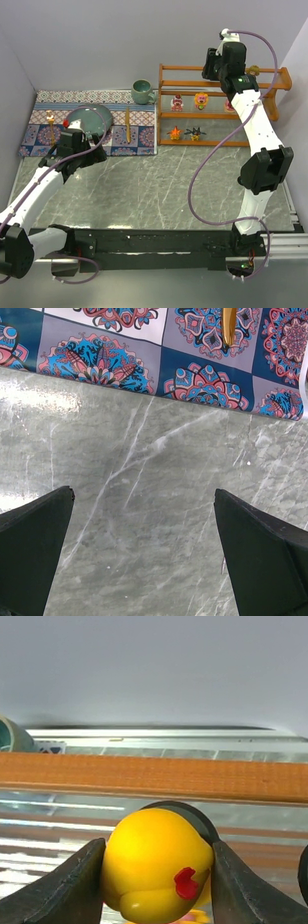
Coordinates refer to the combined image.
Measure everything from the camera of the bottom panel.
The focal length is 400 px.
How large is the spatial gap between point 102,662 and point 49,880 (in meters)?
0.358

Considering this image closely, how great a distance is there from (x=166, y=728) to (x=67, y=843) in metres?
0.372

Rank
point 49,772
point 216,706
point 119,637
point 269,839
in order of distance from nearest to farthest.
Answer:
point 269,839 → point 49,772 → point 119,637 → point 216,706

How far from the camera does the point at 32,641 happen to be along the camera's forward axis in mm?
404

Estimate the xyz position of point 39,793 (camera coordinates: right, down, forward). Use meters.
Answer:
(-0.057, 0.012, 0.201)

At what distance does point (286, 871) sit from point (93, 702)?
0.386m

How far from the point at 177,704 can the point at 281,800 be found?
33.1cm

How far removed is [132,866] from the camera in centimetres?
12.3

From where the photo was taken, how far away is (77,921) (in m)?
0.104

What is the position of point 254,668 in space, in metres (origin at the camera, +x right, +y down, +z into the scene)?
(0.104, -0.104, 0.411)

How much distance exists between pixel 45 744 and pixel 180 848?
1.528 feet

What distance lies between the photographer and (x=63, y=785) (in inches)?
7.67

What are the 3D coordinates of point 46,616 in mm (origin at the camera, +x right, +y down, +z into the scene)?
(-96, -138, 370)

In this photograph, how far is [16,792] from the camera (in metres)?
0.204

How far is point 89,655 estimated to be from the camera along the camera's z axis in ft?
1.377

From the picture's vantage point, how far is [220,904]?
0.113m

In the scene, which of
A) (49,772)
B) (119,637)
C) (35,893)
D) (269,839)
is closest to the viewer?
(35,893)

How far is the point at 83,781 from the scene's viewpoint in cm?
19.4

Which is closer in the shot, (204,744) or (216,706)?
(216,706)

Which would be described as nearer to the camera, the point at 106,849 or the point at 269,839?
the point at 106,849

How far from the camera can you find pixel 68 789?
0.196 m

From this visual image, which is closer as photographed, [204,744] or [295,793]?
[295,793]

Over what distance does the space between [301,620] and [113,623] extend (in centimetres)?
16.7
